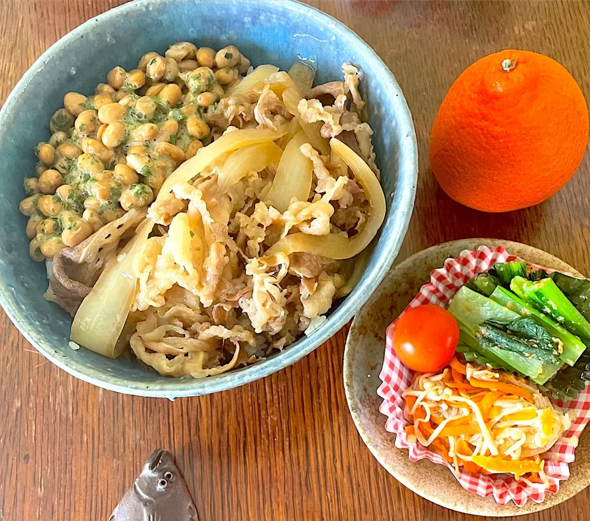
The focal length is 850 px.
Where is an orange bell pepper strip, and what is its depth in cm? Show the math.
Location: (508, 464)
Edges: (472, 460), (542, 468)
Size in the image = √((542 − 472)² + (468 − 460)²) = 70 px
Actual size ≈ 3.0 cm
Depth = focal length × actual size / size in the image = 850 × 3.0 / 70 = 36.4 cm
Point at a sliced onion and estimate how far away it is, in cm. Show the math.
Location: (110, 301)
Edges: (90, 349), (146, 219)
Size in the image = √((146 − 90)² + (349 − 219)²) = 142 px
Actual size ≈ 6.0 cm
Depth = focal length × actual size / size in the image = 850 × 6.0 / 142 = 35.9 cm
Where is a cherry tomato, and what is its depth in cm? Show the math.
Location: (426, 338)
Edges: (413, 368), (439, 307)
Size in the image = √((439 − 413)² + (368 − 307)²) = 66 px
Actual size ≈ 2.9 cm
Depth = focal length × actual size / size in the image = 850 × 2.9 / 66 = 37.3 cm
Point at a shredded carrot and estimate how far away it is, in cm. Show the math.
Location: (503, 387)
Edges: (469, 380), (532, 395)
Size in the image = √((532 − 469)² + (395 − 380)²) = 65 px
Actual size ≈ 2.8 cm
Depth = focal length × actual size / size in the image = 850 × 2.8 / 65 = 36.6 cm
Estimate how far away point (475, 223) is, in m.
0.415
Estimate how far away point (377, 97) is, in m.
0.368
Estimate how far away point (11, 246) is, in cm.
36.5
